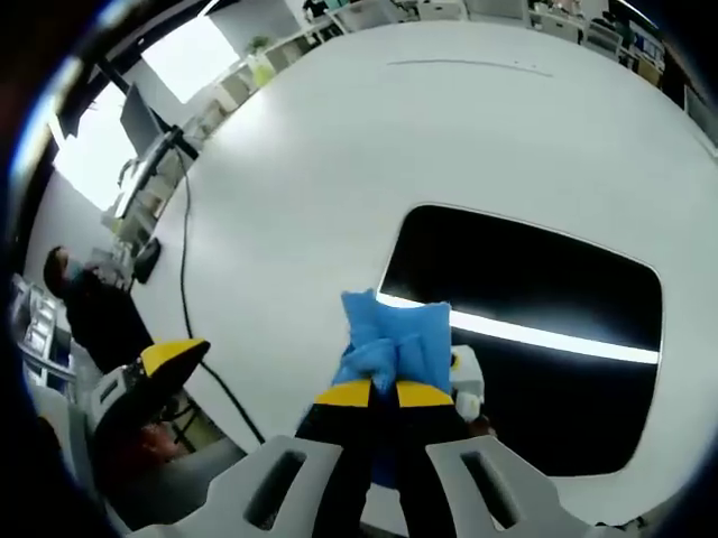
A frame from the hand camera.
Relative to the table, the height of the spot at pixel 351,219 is 0.0 centimeters.
